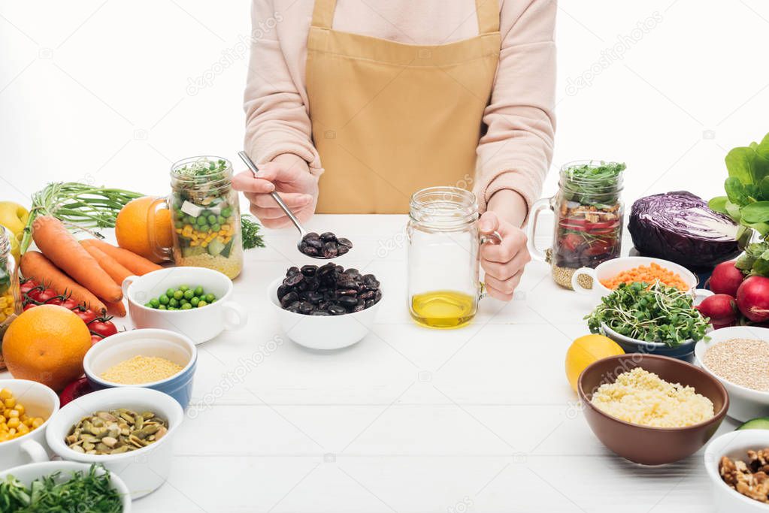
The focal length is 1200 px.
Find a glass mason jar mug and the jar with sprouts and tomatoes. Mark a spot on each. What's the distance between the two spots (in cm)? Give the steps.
Glass mason jar mug: pixel (443, 258), depth ≈ 126.8 cm
Jar with sprouts and tomatoes: pixel (582, 218), depth ≈ 128.6 cm
Difference across the image ≈ 15.6 cm
Depth difference = 128.6 − 126.8 = 1.8 cm
Distance = √(difference across the image² + depth difference²) = √(15.6² + 1.8²) = 15.7 cm
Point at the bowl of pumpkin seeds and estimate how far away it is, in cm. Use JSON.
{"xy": [119, 434], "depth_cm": 101.4}
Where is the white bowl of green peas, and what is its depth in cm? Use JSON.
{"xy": [185, 302], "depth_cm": 123.2}
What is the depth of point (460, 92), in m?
1.572
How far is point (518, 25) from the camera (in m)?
1.522
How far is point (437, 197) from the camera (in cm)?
127.2
